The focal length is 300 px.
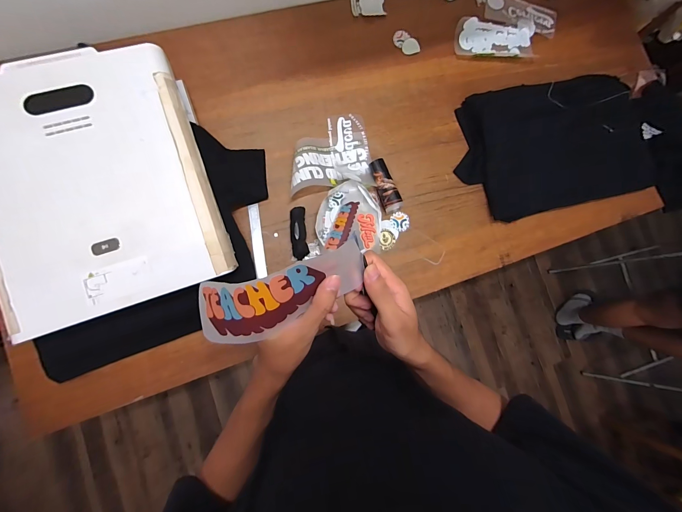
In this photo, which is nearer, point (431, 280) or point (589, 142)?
point (431, 280)

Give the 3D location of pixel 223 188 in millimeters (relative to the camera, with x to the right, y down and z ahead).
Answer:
(-269, -155, 678)

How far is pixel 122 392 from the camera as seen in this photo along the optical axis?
662 mm

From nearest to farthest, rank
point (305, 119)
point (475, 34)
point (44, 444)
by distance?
point (305, 119)
point (475, 34)
point (44, 444)

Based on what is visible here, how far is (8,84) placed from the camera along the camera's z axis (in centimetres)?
55.4

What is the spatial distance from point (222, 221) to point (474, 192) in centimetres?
69.1

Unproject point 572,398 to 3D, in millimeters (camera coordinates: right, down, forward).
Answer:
(1323, 815, 1695)

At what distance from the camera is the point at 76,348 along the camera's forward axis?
0.641m

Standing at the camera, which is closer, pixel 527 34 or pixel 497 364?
pixel 527 34

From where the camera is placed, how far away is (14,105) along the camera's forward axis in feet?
1.821

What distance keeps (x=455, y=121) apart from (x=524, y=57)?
0.315 metres

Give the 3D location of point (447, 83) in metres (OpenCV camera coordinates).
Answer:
(0.316, -0.513, 0.879)

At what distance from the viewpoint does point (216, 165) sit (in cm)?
66.5

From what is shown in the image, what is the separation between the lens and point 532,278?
173.1cm

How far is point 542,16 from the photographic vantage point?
0.944 meters

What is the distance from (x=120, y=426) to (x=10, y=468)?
39.8cm

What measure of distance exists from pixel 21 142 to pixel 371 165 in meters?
0.721

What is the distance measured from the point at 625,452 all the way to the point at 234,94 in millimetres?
2473

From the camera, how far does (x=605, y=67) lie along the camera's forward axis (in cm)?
95.6

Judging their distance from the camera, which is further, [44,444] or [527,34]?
[44,444]

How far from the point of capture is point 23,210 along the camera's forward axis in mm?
529

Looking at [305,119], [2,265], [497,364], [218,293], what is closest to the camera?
[218,293]

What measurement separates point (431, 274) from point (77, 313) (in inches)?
31.03
